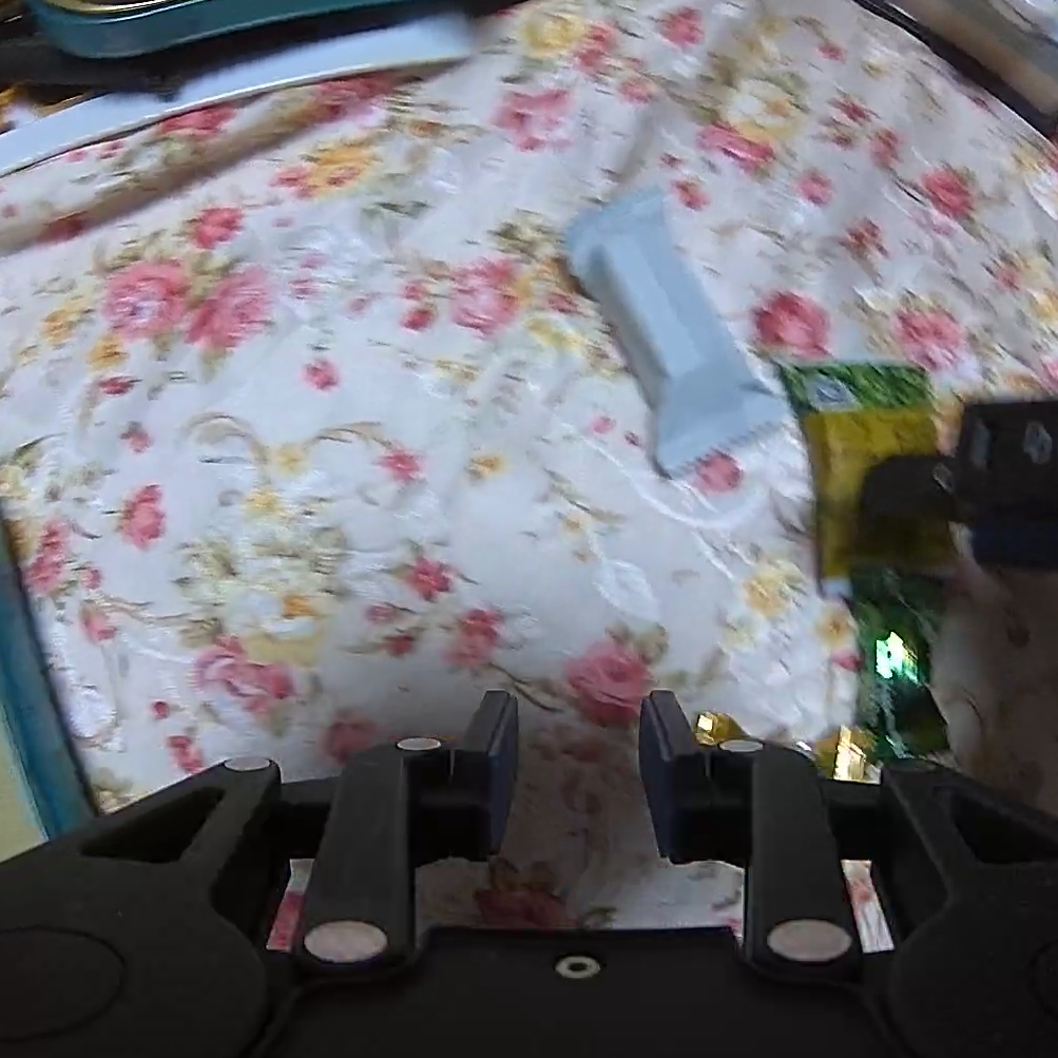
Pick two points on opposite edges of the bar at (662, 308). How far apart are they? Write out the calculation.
Real span ≈ 8.1 cm
Edge pixels: (610, 198), (730, 452)
Span in pixels = √((730 - 610)² + (452 - 198)²) = 281 px
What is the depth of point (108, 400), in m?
0.195
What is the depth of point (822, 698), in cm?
21.4
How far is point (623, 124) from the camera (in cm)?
23.0
